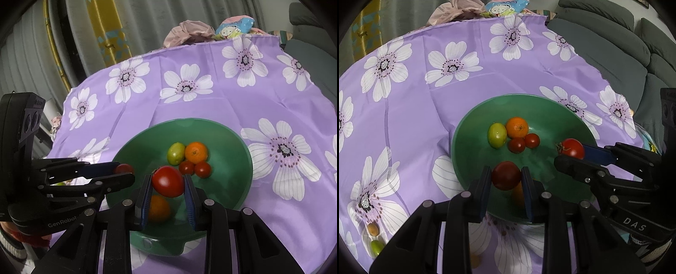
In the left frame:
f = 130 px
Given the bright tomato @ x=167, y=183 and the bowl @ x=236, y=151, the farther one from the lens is the bowl.
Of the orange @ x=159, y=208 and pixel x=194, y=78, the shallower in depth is the orange @ x=159, y=208.
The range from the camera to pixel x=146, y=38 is 76.0 cm.
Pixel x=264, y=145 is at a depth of 23.3 cm.
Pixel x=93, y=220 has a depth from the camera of 5.6 cm.
